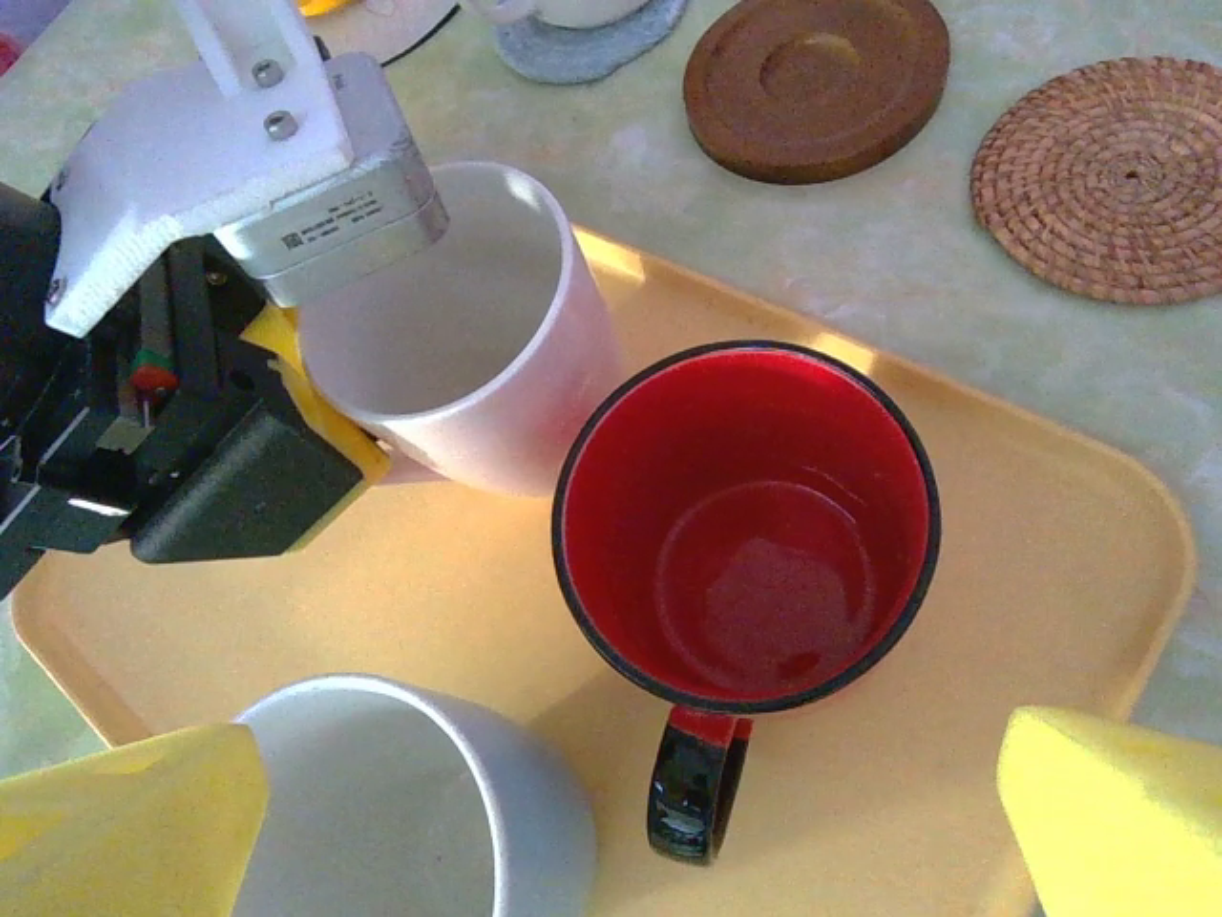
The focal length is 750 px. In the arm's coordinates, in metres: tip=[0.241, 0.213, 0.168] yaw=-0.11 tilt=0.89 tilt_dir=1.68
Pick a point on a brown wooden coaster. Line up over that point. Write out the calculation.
Brown wooden coaster: at (820, 81)
Spot straight below the gripper: (723, 770)
Offset right in the picture ≈ 0.053 m
Offset up in the picture ≈ 0.270 m
Picture right, in the arm's axes = (cos(yaw), sin(yaw)) = (cos(-0.11), sin(-0.11)) = (0.994, -0.110)
Picture up, in the arm's axes = (-sin(yaw), cos(yaw)) = (0.110, 0.994)
Move = offset right × picture right + offset up × picture up = 0.053 × (0.994, -0.110) + 0.270 × (0.110, 0.994) = (0.082, 0.263) m
Target = tip + move = (0.241, 0.213) + (0.082, 0.263) = (0.323, 0.476) m
Length of the move = √(0.082² + 0.263²) = 0.275 m
Lined up already (within 0.02 m)? 0.275 ≥ 0.02, so no
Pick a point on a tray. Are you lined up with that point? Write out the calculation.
Tray: at (1070, 575)
Spot straight below the gripper: (723, 770)
Offset right in the picture ≈ 0.098 m
Offset up in the picture ≈ 0.053 m
Picture right, in the arm's axes = (cos(yaw), sin(yaw)) = (cos(-0.11), sin(-0.11)) = (0.994, -0.110)
Picture up, in the arm's axes = (-sin(yaw), cos(yaw)) = (0.110, 0.994)
Move = offset right × picture right + offset up × picture up = 0.098 × (0.994, -0.110) + 0.053 × (0.110, 0.994) = (0.103, 0.042) m
Target = tip + move = (0.241, 0.213) + (0.103, 0.042) = (0.344, 0.255) m
Length of the move = √(0.103² + 0.042²) = 0.111 m
Lined up (within 0.02 m)? 0.111 ≥ 0.02, so no
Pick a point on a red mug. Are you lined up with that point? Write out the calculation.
Red mug: at (745, 518)
Spot straight below the gripper: (723, 770)
Offset right in the picture ≈ 0.003 m
Offset up in the picture ≈ 0.080 m
Picture right, in the arm's axes = (cos(yaw), sin(yaw)) = (cos(-0.11), sin(-0.11)) = (0.994, -0.110)
Picture up, in the arm's axes = (-sin(yaw), cos(yaw)) = (0.110, 0.994)
Move = offset right × picture right + offset up × picture up = 0.003 × (0.994, -0.110) + 0.080 × (0.110, 0.994) = (0.012, 0.079) m
Target = tip + move = (0.241, 0.213) + (0.012, 0.079) = (0.253, 0.292) m
Length of the move = √(0.012² + 0.079²) = 0.080 m
Lined up (within 0.02 m)? 0.080 ≥ 0.02, so no
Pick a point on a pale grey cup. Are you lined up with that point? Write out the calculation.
Pale grey cup: at (384, 805)
Spot straight below the gripper: (723, 770)
Offset right in the picture ≈ -0.109 m
Offset up in the picture ≈ -0.006 m
Picture right, in the arm's axes = (cos(yaw), sin(yaw)) = (cos(-0.11), sin(-0.11)) = (0.994, -0.110)
Picture up, in the arm's axes = (-sin(yaw), cos(yaw)) = (0.110, 0.994)
Move = offset right × picture right + offset up × picture up = -0.109 × (0.994, -0.110) + (-0.006) × (0.110, 0.994) = (-0.109, 0.006) m
Target = tip + move = (0.241, 0.213) + (-0.109, 0.006) = (0.132, 0.219) m
Length of the move = √((-0.109)² + 0.006²) = 0.109 m
Lined up (within 0.02 m)? 0.109 ≥ 0.02, so no
